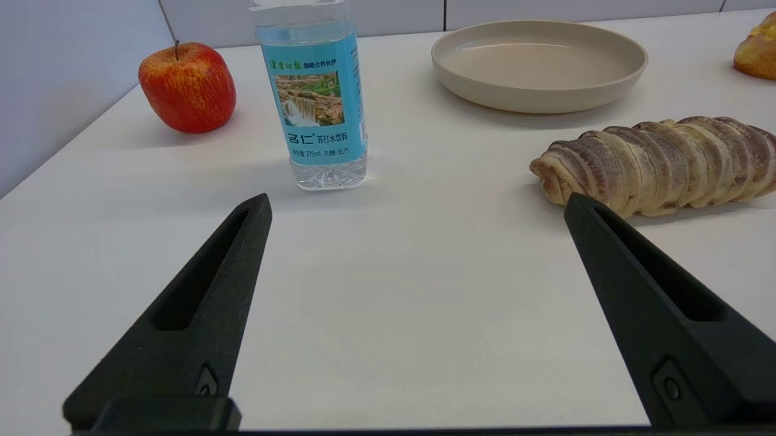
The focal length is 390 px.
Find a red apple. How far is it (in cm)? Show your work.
Position in the image: (188, 86)
Edge pixels: (169, 47), (211, 130)
Apparent span = √((211 − 169)² + (130 − 47)²) = 93 px
Physical span ≈ 8.4 cm
Depth = focal length × physical span ÷ apparent span = 390 × 8.4 ÷ 93 = 35.2 cm
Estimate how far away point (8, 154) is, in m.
0.333
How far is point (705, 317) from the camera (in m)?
0.076
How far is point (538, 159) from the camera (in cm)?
26.2
